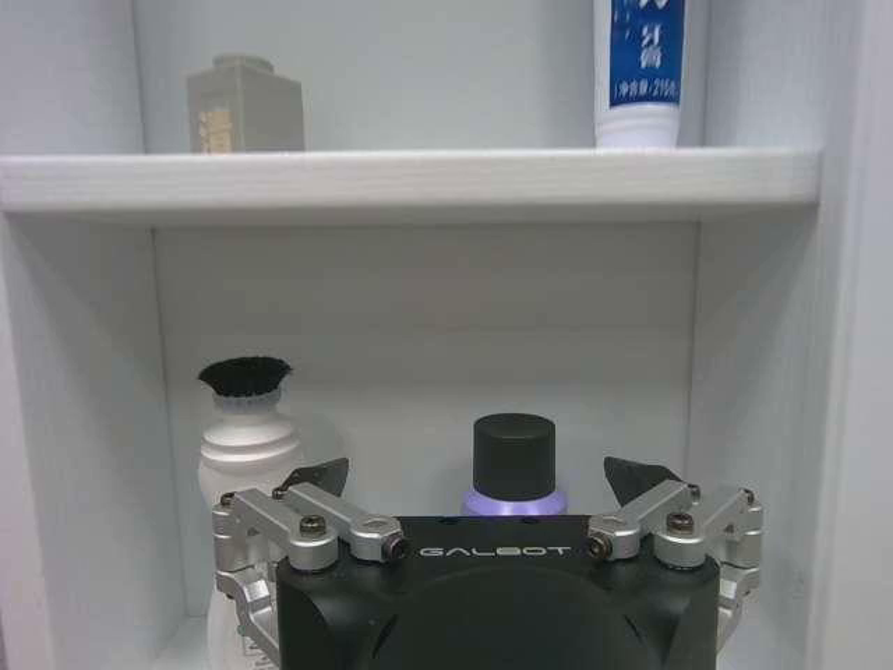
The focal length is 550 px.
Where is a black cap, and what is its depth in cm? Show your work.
Pixel: (515, 465)
Edges: (473, 457), (554, 457)
Span in pixels = 554 − 473 = 81 px
Real span ≈ 3.2 cm
Depth = focal length × real span / span in pixels = 550 × 3.2 / 81 = 21.7 cm
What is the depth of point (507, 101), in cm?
25.6
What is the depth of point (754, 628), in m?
0.21
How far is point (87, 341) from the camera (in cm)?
21.6
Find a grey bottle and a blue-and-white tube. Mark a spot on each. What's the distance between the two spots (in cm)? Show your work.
Grey bottle: pixel (247, 105), depth ≈ 20.5 cm
Blue-and-white tube: pixel (642, 71), depth ≈ 21.2 cm
Offset in the image plane ≈ 15.2 cm
Depth offset = 21.2 − 20.5 = 0.7 cm
Total distance = √(offset in the image plane² + depth offset²) = √(15.2² + 0.7²) = 15.2 cm
